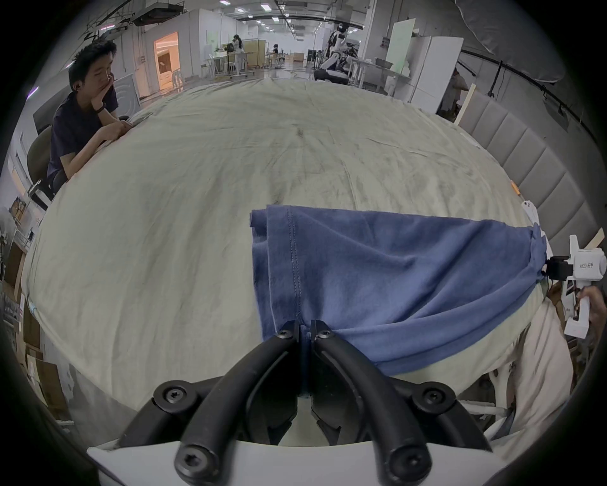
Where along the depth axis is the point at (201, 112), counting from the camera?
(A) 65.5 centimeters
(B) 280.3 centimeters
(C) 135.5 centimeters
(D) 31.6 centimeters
D
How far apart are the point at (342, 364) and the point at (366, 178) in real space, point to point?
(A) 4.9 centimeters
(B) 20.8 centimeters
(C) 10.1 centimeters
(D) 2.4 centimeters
B
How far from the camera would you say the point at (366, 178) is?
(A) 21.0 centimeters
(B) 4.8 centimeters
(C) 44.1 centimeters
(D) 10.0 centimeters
A
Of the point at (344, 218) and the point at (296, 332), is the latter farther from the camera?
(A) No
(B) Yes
A
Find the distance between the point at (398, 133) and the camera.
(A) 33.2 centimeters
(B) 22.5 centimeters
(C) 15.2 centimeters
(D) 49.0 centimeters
A
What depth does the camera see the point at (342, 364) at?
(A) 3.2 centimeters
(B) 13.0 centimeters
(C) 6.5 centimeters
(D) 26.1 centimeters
C
